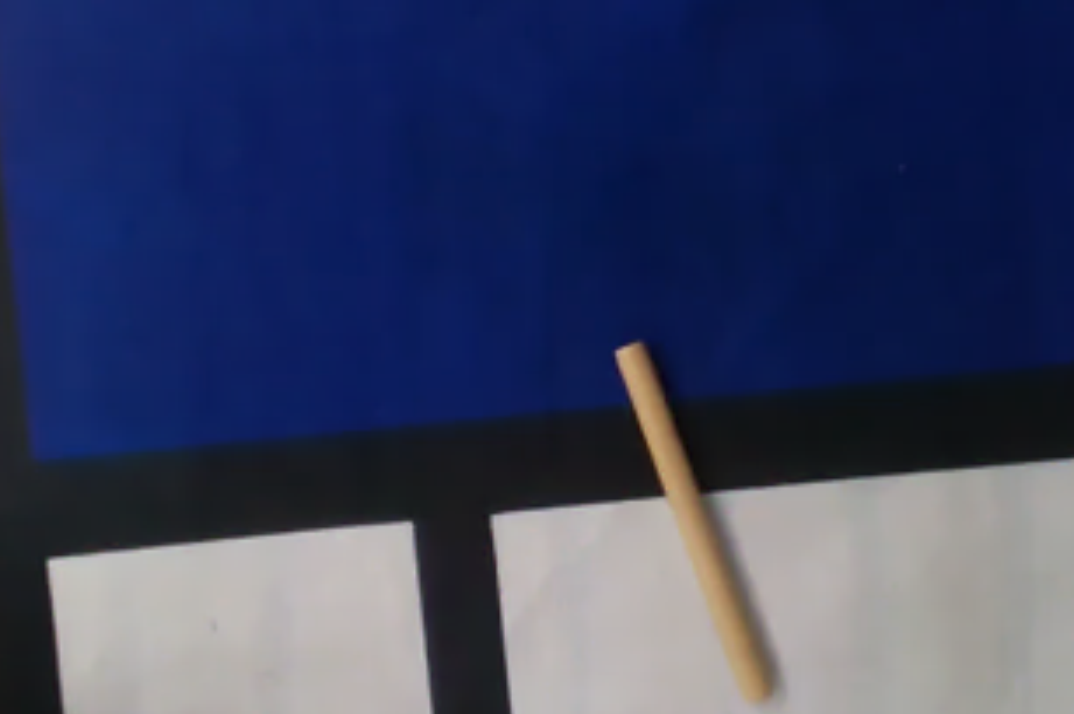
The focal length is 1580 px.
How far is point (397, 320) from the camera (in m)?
0.422
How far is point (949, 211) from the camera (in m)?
0.426
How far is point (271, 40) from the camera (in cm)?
42.1
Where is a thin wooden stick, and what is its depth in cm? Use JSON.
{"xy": [690, 516], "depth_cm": 42.0}
